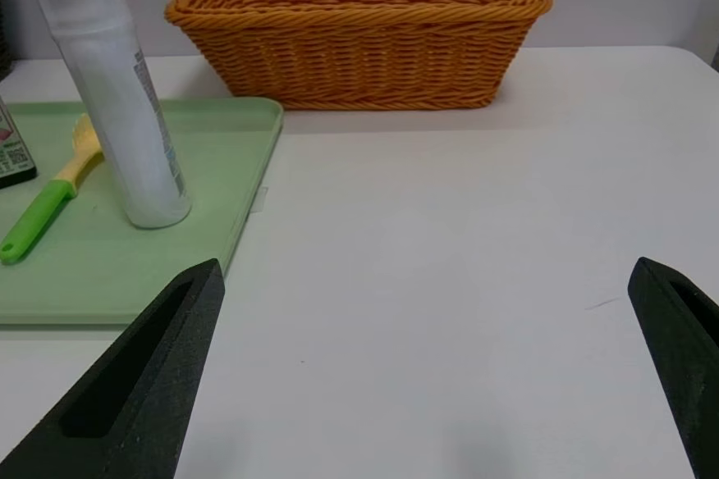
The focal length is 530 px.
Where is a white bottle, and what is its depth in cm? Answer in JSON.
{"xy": [102, 58], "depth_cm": 25.8}
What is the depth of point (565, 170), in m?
0.369
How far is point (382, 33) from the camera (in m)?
0.389
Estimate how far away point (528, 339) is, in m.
0.253
